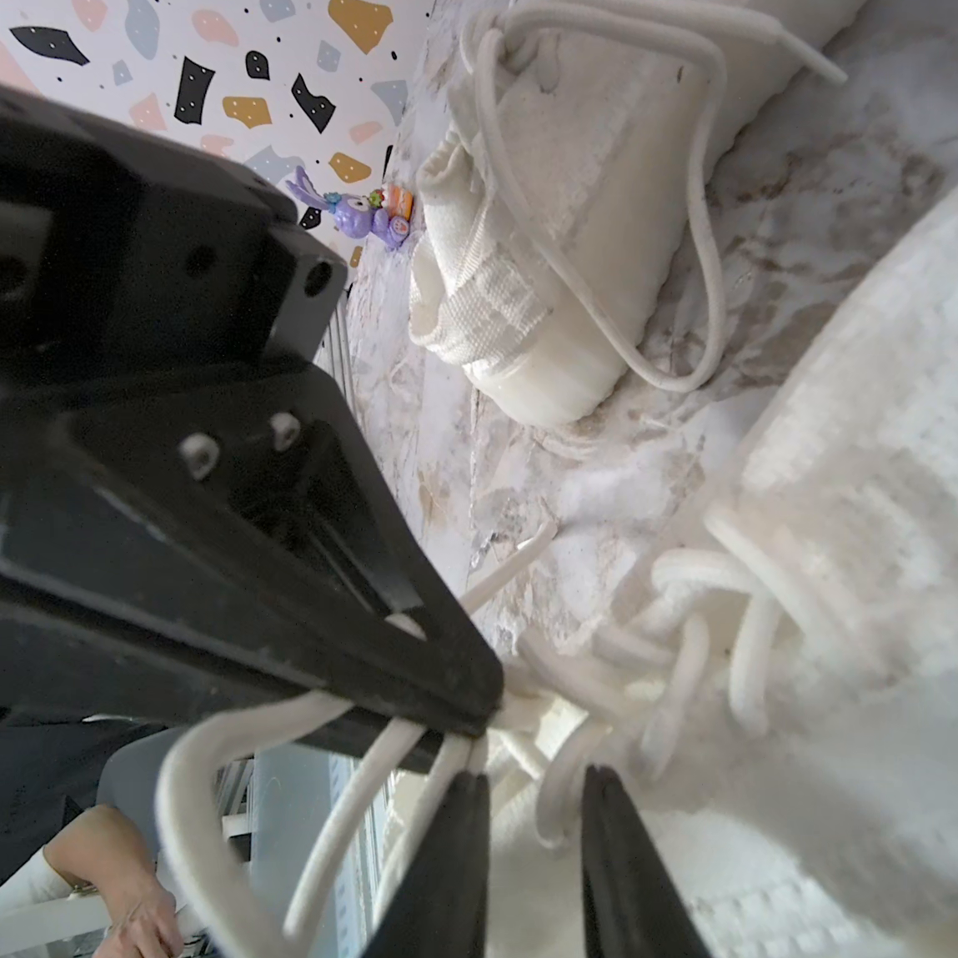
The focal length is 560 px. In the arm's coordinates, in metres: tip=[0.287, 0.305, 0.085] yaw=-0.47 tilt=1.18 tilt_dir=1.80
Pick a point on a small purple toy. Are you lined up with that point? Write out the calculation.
Small purple toy: pixel (358, 215)
Going straight down, the gripper lands at: (538, 797)
Gap right in the picture ≈ -0.284 m
Gap up in the picture ≈ 0.334 m
Picture right, in the arm's axes = (cos(yaw), sin(yaw)) = (cos(-0.47), sin(-0.47)) = (0.892, -0.453)
Picture up, in the arm's axes = (-sin(yaw), cos(yaw)) = (0.453, 0.892)
Move = gap right × picture right + gap up × picture up = -0.284 × (0.892, -0.453) + 0.334 × (0.453, 0.892) = (-0.102, 0.427) m
New position = tip + move = (0.287, 0.305) + (-0.102, 0.427) = (0.185, 0.732) m
Distance to move = √((-0.102)² + 0.427²) = 0.439 m
Lined up (within 0.02 m)? 0.439 ≥ 0.02, so no
